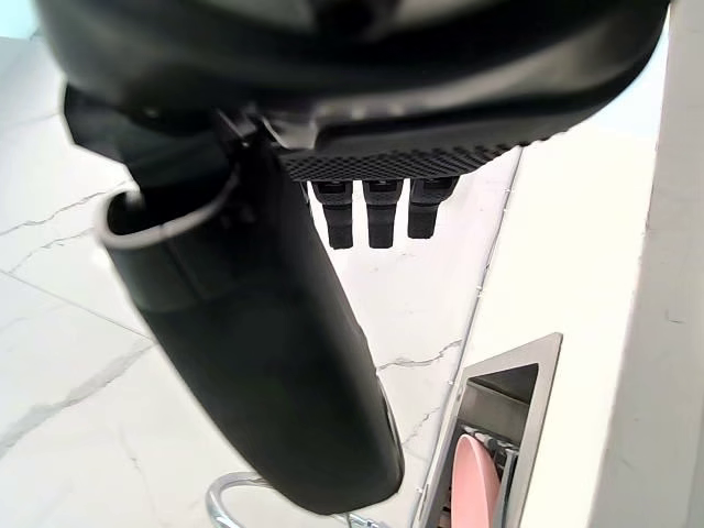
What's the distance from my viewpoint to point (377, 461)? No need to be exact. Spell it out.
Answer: Seven centimetres.
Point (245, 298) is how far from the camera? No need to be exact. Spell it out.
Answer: Five centimetres.
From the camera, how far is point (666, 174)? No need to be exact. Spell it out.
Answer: Eighteen centimetres.
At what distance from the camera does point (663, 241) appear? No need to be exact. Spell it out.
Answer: Seventeen centimetres.
